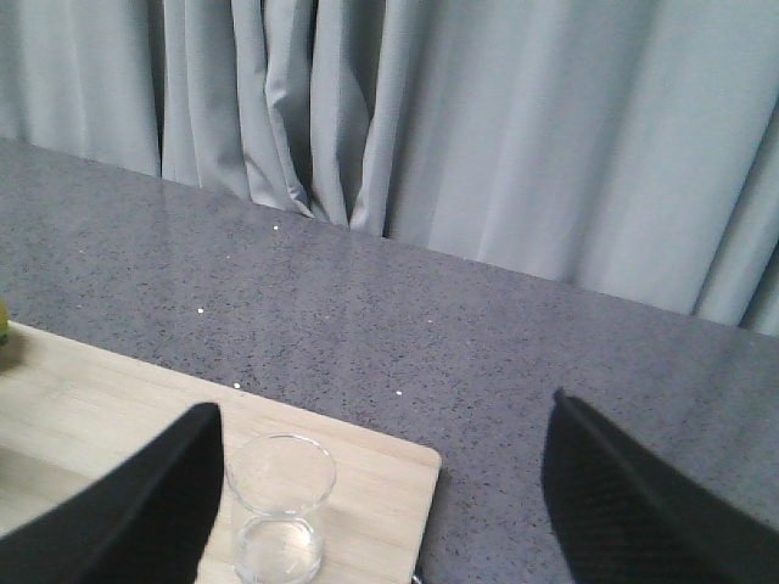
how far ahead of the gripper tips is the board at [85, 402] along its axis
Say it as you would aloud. twenty-three centimetres
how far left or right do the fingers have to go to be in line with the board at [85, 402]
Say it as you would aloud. left by nineteen centimetres
